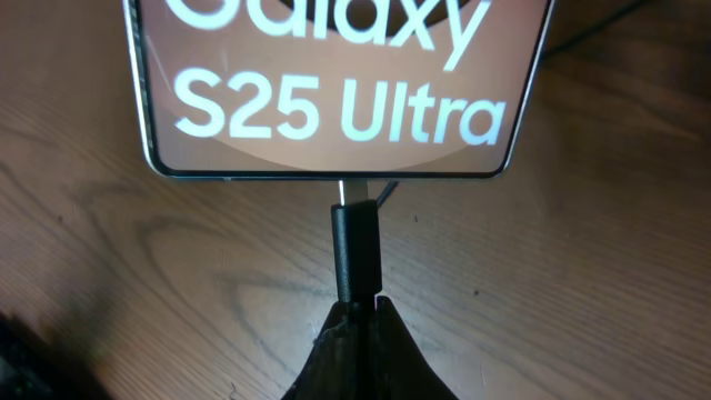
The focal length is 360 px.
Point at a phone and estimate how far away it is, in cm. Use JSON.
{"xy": [297, 89], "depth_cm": 6.6}
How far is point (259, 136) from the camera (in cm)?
6.9
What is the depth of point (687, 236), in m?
0.21
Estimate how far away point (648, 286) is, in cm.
21.1
